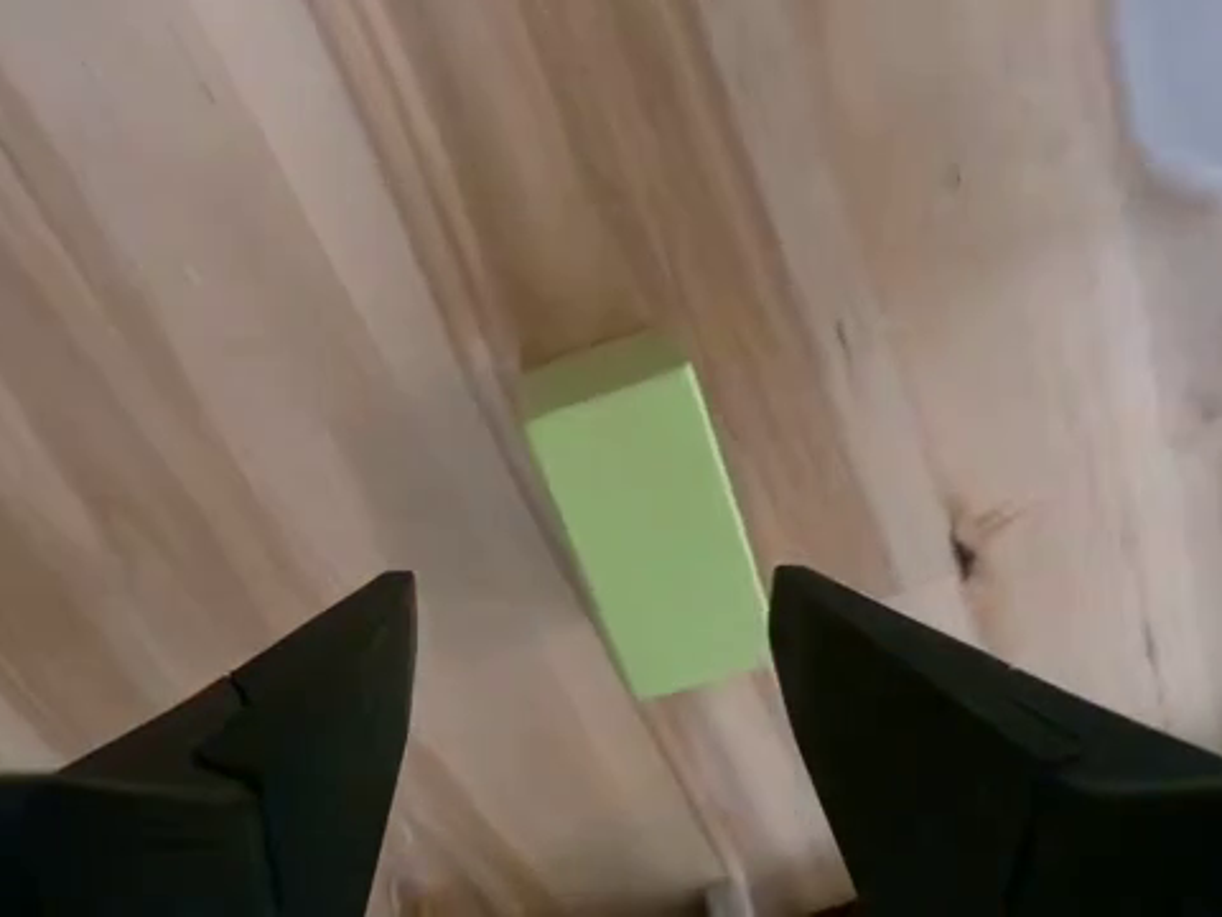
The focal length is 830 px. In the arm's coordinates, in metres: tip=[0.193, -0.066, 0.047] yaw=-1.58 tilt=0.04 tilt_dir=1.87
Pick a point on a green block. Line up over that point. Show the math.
Green block: pixel (650, 520)
Spot straight below the gripper: (594, 496)
Gap right in the image ≈ 0.010 m
Gap up in the image ≈ -0.005 m
Image right, in the arm's axes = (cos(yaw), sin(yaw)) = (cos(-1.58), sin(-1.58)) = (-0.009, -1.000)
Image up, in the arm's axes = (-sin(yaw), cos(yaw)) = (1.000, -0.009)
Move = gap right × image right + gap up × image up = 0.010 × (-0.009, -1.000) + (-0.005) × (1.000, -0.009) = (-0.005, -0.010) m
Target = tip + move = (0.193, -0.066) + (-0.005, -0.010) = (0.188, -0.076) m
Length of the move = √((-0.005)² + (-0.010)²) = 0.011 m
Lined up already (within 0.02 m)? 0.011 < 0.02, so yes
